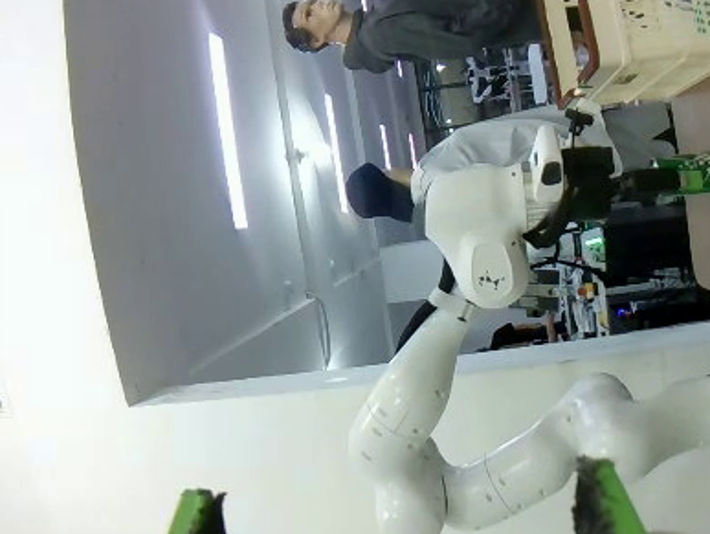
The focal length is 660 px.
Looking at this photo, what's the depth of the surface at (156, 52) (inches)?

105.6

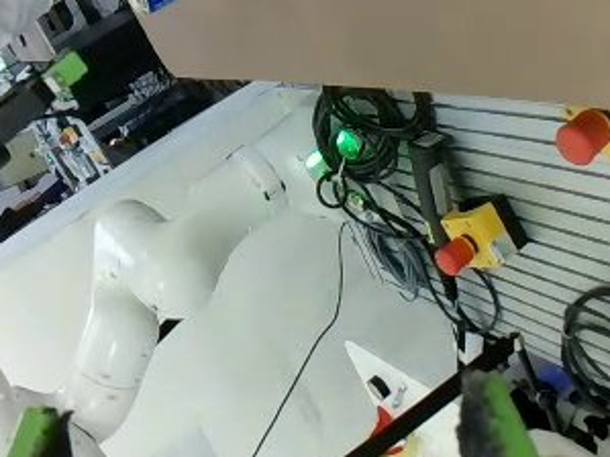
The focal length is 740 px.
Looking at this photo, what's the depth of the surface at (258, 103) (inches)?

82.3

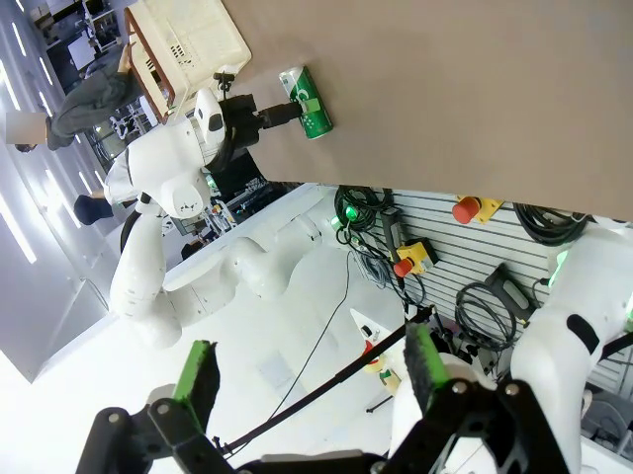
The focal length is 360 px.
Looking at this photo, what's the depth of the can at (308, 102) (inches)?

23.9

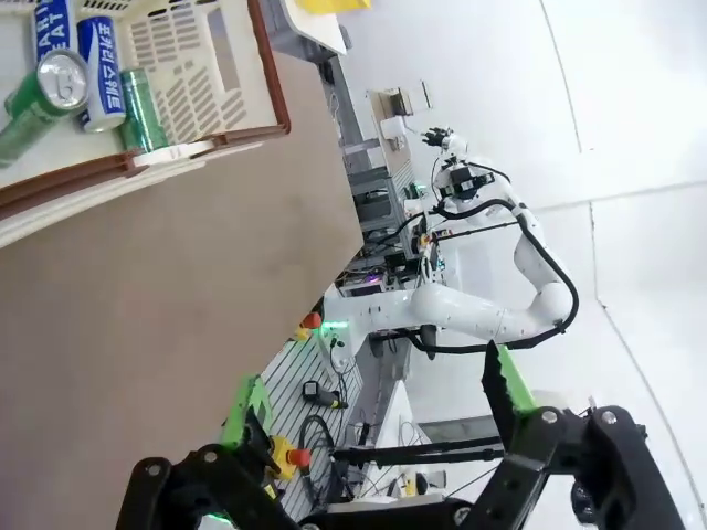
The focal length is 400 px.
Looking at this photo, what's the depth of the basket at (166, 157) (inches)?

9.5

